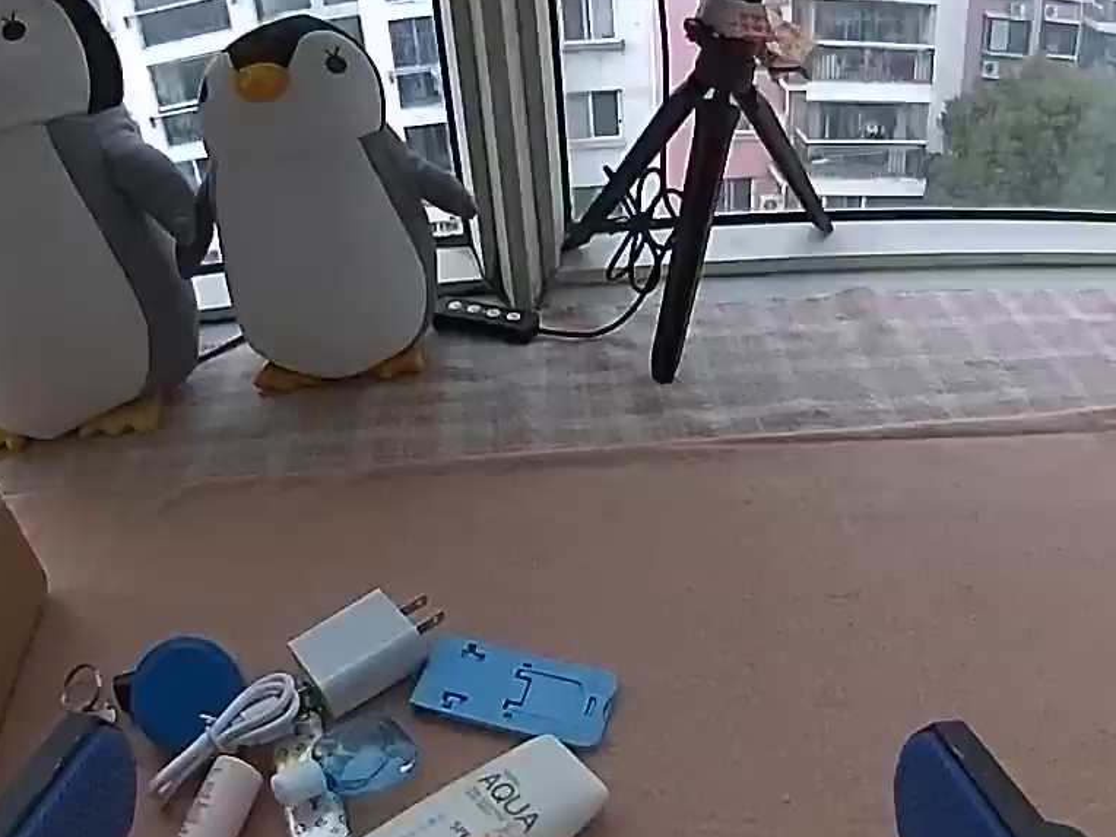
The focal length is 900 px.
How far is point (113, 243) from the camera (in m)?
0.48
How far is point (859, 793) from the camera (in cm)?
30.2
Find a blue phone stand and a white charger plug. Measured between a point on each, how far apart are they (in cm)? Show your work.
Blue phone stand: pixel (517, 691), depth ≈ 35.0 cm
White charger plug: pixel (357, 655), depth ≈ 35.0 cm
Gap in the image plane ≈ 6.5 cm
Depth gap = 35.0 - 35.0 = 0.0 cm
Straight-line distance = √(gap in the image plane² + depth gap²) = √(6.5² + 0.0²) = 6.5 cm
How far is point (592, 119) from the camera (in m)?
0.57
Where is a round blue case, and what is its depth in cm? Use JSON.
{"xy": [189, 691], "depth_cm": 34.2}
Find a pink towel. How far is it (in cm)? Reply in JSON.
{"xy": [802, 618], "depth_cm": 36.9}
